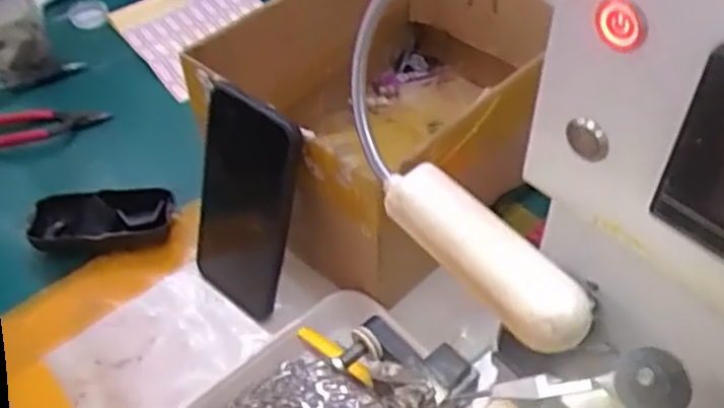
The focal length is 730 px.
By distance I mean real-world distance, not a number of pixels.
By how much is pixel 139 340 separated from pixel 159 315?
0.024m

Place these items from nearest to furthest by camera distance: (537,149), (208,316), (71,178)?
(537,149) → (208,316) → (71,178)

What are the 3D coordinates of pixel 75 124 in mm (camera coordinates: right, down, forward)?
(-258, -72, 655)

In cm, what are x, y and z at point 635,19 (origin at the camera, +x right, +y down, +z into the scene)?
(9.7, -6.5, 25.7)

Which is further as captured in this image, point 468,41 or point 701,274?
point 468,41

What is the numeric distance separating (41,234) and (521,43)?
0.443 meters

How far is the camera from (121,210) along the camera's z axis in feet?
1.862

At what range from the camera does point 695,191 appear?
0.274m

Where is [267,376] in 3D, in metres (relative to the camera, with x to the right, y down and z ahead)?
(-0.064, 0.115, 0.487)

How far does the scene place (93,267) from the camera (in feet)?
1.824

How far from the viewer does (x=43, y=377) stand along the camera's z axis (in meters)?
0.498

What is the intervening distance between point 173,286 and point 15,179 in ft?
0.582

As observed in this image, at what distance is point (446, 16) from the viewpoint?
2.169 feet

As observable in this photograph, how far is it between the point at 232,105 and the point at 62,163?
241mm

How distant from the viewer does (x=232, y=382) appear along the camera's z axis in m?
0.482

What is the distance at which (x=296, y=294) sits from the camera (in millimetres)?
550

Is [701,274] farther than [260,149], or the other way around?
[260,149]

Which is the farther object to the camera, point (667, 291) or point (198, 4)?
point (198, 4)

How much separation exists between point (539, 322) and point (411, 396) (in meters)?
0.130

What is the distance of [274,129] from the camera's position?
0.443m

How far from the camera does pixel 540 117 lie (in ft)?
1.051

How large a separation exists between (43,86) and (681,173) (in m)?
0.619

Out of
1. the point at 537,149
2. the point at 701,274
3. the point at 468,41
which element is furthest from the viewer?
the point at 468,41
